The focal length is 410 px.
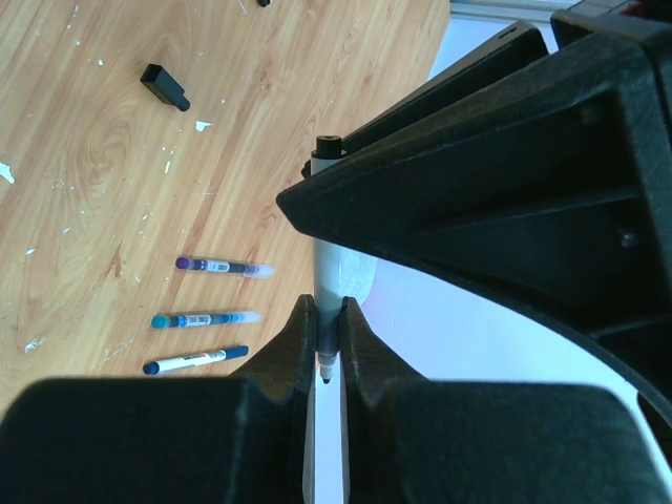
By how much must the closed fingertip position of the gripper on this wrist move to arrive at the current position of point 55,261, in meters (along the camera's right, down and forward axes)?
(-0.153, -0.012, 0.083)

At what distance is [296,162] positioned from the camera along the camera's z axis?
1.439ft

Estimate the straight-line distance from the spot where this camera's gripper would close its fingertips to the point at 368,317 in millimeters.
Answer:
610

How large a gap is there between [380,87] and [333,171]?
53.1 centimetres

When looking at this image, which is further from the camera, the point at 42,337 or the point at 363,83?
the point at 363,83

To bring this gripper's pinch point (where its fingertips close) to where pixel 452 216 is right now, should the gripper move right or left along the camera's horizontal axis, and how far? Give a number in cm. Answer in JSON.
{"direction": "right", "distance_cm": 3.5}

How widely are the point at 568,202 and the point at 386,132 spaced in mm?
59

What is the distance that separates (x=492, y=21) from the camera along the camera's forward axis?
30.82 inches

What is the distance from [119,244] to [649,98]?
11.02 inches

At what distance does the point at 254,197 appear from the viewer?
1.282 feet

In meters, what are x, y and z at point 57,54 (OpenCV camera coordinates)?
(-0.136, -0.096, 0.199)

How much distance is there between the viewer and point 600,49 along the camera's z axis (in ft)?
0.221

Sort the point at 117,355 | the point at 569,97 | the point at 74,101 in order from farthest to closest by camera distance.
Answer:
1. the point at 117,355
2. the point at 74,101
3. the point at 569,97

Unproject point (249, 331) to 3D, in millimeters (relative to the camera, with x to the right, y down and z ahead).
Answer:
(-94, 93, 462)

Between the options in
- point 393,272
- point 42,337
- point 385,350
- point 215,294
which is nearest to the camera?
point 385,350

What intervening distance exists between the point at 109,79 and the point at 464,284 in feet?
0.740

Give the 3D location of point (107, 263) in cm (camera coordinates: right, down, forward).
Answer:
(-14.7, 0.9, 26.4)

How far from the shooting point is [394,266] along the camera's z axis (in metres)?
0.753

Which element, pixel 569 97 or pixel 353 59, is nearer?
pixel 569 97

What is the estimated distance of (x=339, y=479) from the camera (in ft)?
2.307

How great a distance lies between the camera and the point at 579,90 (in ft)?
0.220

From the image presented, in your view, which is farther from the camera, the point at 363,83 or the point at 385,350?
the point at 363,83

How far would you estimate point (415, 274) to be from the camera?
2.419 feet

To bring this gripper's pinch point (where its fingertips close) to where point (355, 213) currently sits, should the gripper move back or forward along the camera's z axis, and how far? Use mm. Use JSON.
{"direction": "back", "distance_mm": 44}

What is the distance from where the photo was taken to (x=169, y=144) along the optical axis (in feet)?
0.914

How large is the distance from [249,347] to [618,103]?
1.485 ft

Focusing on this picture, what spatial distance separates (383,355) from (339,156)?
0.057 metres
